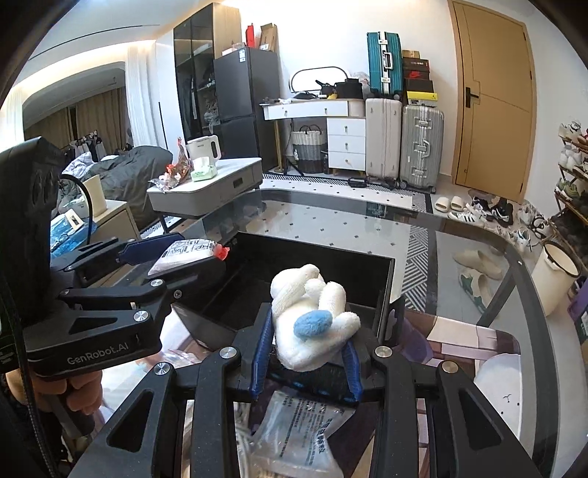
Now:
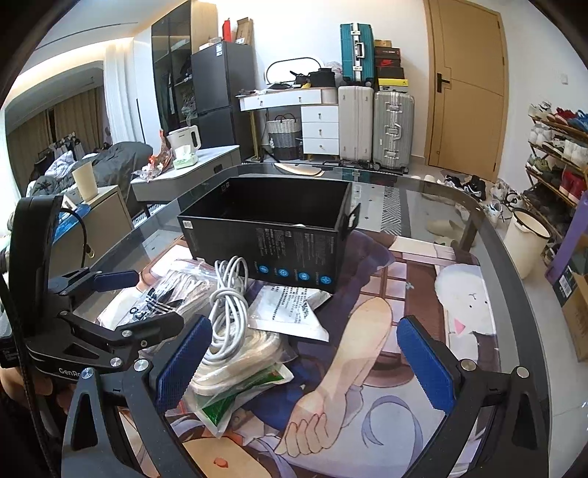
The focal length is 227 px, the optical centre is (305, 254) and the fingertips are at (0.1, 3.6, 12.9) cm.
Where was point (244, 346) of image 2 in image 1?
out of view
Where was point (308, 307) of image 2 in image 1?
[324, 441]
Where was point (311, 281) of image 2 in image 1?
[331, 397]
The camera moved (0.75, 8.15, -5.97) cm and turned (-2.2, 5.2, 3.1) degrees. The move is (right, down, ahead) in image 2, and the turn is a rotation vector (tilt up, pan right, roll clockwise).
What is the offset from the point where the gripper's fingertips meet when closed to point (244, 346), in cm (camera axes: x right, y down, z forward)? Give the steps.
In image 1: out of view, so can't triangulate
Depth by eye ≈ 14.0 cm
Right of the camera ≈ -4.1 cm
Down from the camera ≈ 6.2 cm
From the fingertips = (right, down, depth) - fingertips = (-4.1, 6.2, 14.0) - (0.1, 3.6, 12.9) = (-4.2, 2.6, 1.1) cm
Would closing now pinch that exact spot? no
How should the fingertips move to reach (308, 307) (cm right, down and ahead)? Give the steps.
In image 1: (324, 441)
Lens distortion: too large to triangulate
Depth by eye ≈ 18.2 cm
Right of the camera = (x - centre x) * depth / focal length = (308 - 305) * 18.2 / 227 = 0.2 cm
Down from the camera = (y - centre y) * depth / focal length = (307 - 254) * 18.2 / 227 = 4.2 cm
From the fingertips = (right, down, depth) - fingertips = (0.2, 4.2, 18.2) - (0.1, 3.6, 12.9) = (0.1, 0.6, 5.3) cm
Would closing now pinch that exact spot? no
